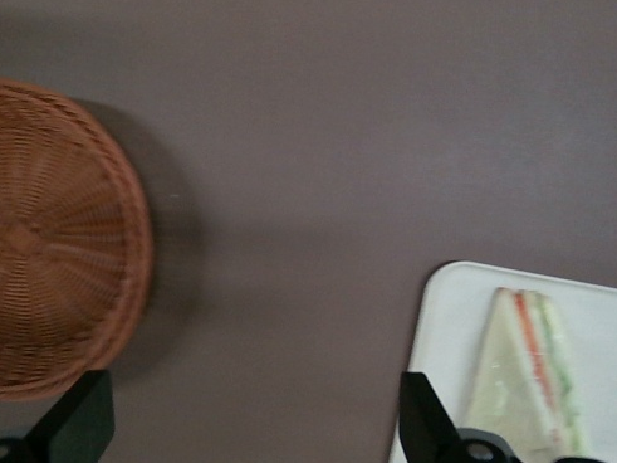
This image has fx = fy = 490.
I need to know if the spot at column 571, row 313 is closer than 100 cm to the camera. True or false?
true

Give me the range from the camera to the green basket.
No green basket in view, so I can't say.

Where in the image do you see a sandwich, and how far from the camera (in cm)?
column 532, row 366, 44.7 cm

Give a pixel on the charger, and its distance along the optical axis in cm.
I can't answer that: there isn't a charger in the photo.

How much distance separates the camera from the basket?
47.1 cm

